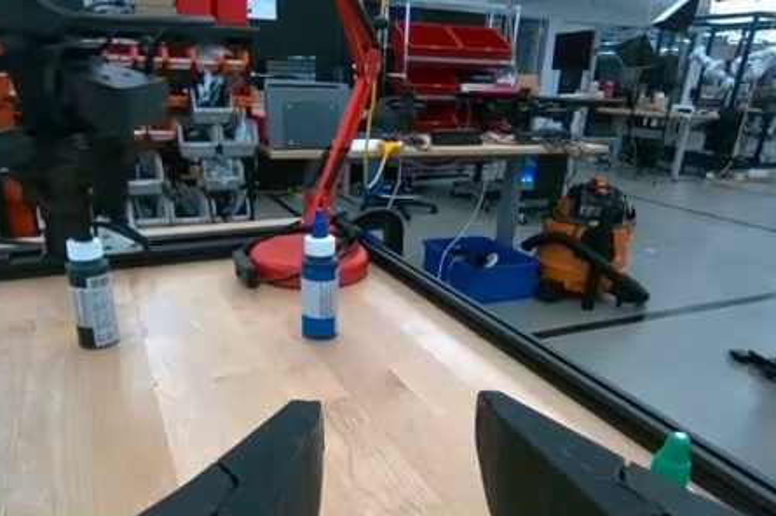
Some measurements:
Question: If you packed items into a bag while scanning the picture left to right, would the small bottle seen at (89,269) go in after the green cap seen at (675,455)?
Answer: no

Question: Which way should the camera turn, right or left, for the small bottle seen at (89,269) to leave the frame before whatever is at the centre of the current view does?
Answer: right

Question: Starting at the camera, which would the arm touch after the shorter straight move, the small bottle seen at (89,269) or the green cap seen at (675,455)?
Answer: the green cap

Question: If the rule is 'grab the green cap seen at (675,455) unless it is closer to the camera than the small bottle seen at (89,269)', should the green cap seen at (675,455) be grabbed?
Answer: no

